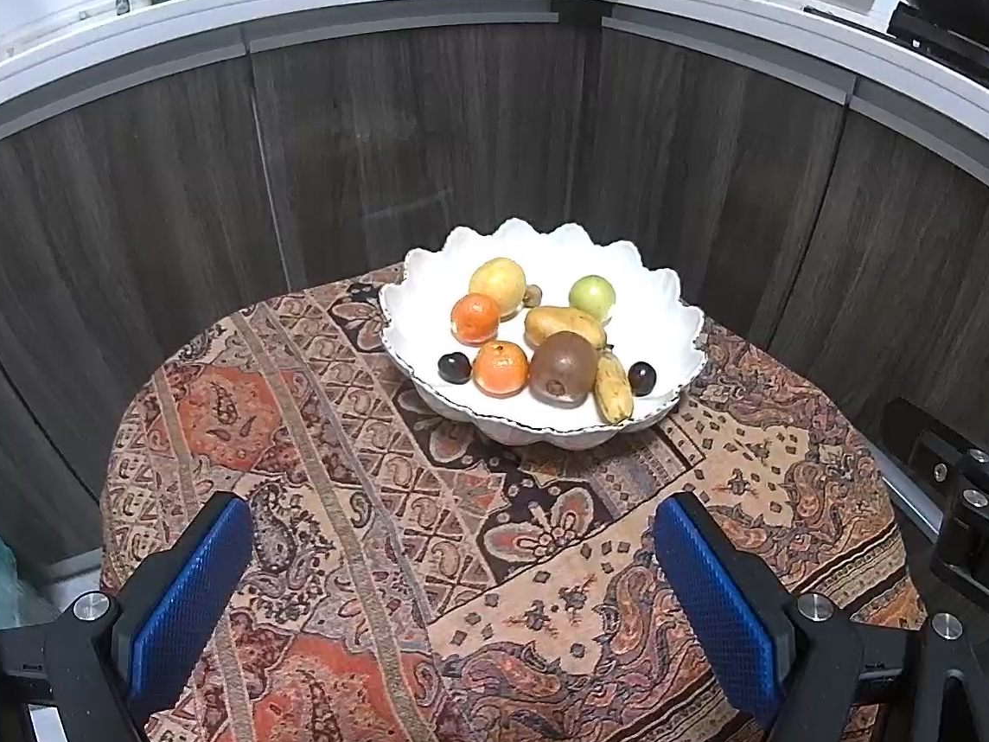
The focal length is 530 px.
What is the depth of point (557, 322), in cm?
46.9
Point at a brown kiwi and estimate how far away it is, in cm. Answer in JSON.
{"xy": [563, 368], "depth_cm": 41.4}
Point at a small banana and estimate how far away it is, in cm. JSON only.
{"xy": [614, 386], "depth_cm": 41.2}
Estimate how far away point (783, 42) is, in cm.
37.4
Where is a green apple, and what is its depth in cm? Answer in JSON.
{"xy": [590, 298], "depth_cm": 49.6}
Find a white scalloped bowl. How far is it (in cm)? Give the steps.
Position in the image: (674, 298)
Endpoints: (387, 322), (697, 346)
Size in pixels = √((697 − 387)² + (346 − 322)²) = 311 px
True size ≈ 26.9 cm
Distance = focal length × true size / size in pixels = 530 × 26.9 / 311 = 45.8 cm
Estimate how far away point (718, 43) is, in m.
0.452
